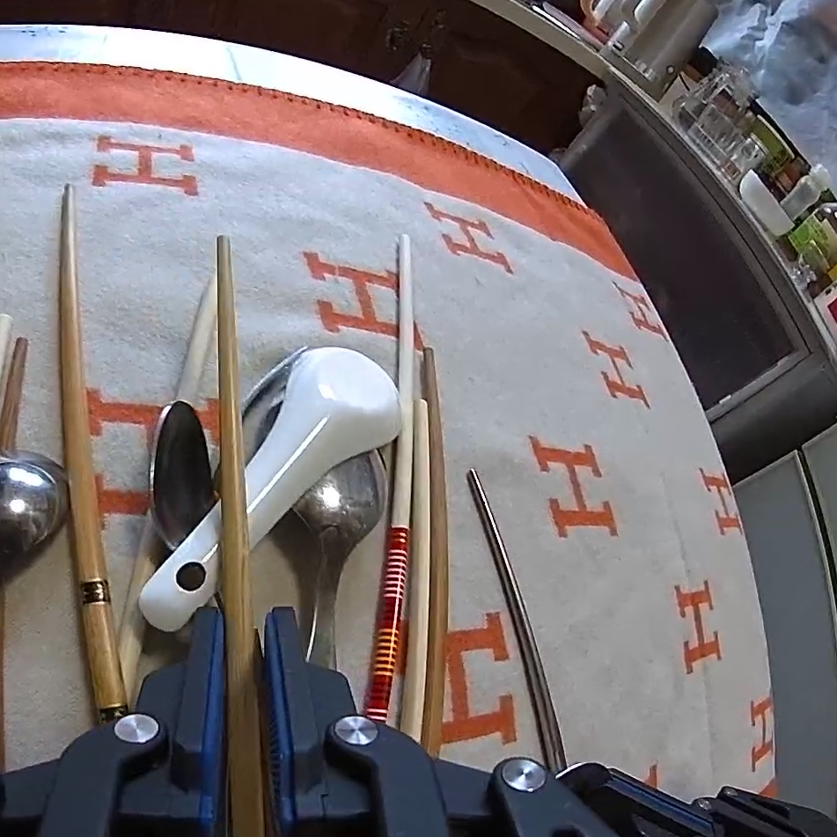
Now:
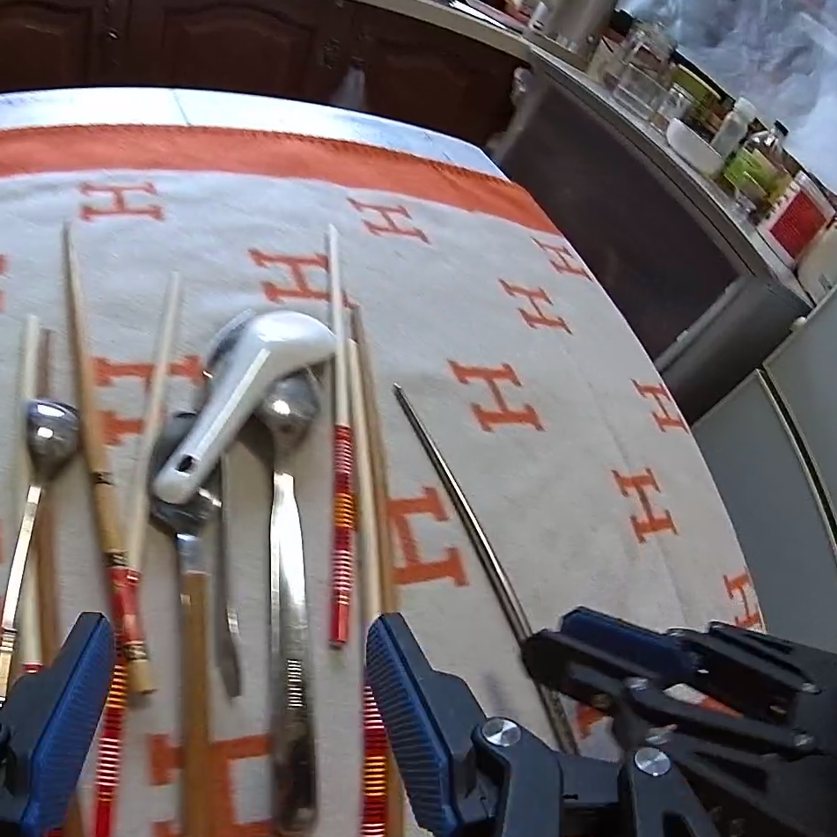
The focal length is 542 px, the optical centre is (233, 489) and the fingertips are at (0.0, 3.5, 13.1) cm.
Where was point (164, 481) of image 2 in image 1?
[154, 598]
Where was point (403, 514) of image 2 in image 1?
[460, 652]
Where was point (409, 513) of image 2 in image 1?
[466, 650]
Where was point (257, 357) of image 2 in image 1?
[315, 428]
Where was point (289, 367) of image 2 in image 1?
[352, 447]
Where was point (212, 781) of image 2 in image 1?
out of view
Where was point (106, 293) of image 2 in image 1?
[108, 291]
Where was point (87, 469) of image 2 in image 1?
[56, 563]
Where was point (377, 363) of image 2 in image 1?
[449, 433]
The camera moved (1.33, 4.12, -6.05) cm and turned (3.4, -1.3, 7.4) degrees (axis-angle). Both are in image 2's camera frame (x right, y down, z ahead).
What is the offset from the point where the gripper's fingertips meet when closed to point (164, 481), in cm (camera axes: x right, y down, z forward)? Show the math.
Same point in image 1: (154, 598)
Lens distortion: small
Corrected for the turn = (154, 598) rotated by (-3.4, 1.3, -7.4) degrees = (182, 640)
Parallax in y = 640 − 481 = 159 px
Pixels from centre = 640 − 489 = 151 px
Depth = (focal length × move down − pixels from centre × move ahead) / parallax = (542 × 4.12 − 151 × (-6.05)) / 159 = (2233.04 − (-913.55)) / 159 = 3146.59 / 159 = 19.8 cm
Right of the camera = (x − centre x) × depth / focal length = (164 − 233) × 19.8 / 542 = -2.5 cm
Down from the camera = (y − centre y) × depth / focal length = (481 − 489) × 19.8 / 542 = -0.3 cm
Offset = (right, down, depth) − fingertips = (-2.5, -0.3, 19.8) − (0.0, 3.5, 13.1) = (-2.5, -3.8, 6.7) cm
If I closed now, would that point be between the fingertips? no
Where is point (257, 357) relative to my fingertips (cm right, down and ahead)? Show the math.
Same point in image 1: (315, 428)
Lens distortion: small
Corrected for the turn = (315, 428) rotated by (-3.4, 1.3, -7.4) degrees = (321, 449)
Parallax in y = 449 − 357 = 92 px
Pixels from centre = 449 − 489 = -40 px
Depth = (focal length × move down − pixels from centre × move ahead) / parallax = (542 × 4.12 − (-40) × (-6.05)) / 92 = (2233.04 − 242) / 92 = 1991.04 / 92 = 21.6 cm
Right of the camera = (x − centre x) × depth / focal length = (257 − 233) × 21.6 / 542 = 1.0 cm
Down from the camera = (y − centre y) × depth / focal length = (357 − 489) × 21.6 / 542 = -5.3 cm
Offset = (right, down, depth) − fingertips = (1.0, -5.3, 21.6) − (0.0, 3.5, 13.1) = (1.0, -8.8, 8.5) cm
If I closed now, would that point be between the fingertips? no
